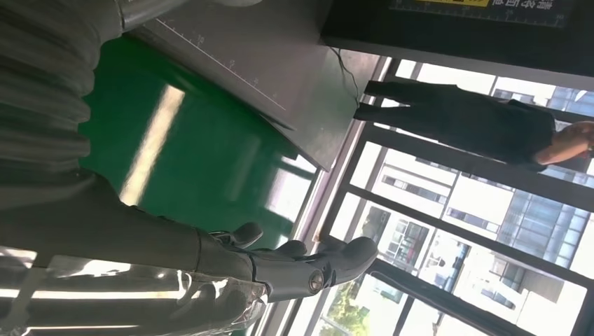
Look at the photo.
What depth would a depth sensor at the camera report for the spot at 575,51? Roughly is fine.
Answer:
308 mm
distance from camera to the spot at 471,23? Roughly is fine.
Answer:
357 mm
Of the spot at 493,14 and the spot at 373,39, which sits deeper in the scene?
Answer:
the spot at 373,39
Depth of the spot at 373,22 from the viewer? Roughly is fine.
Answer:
415 mm
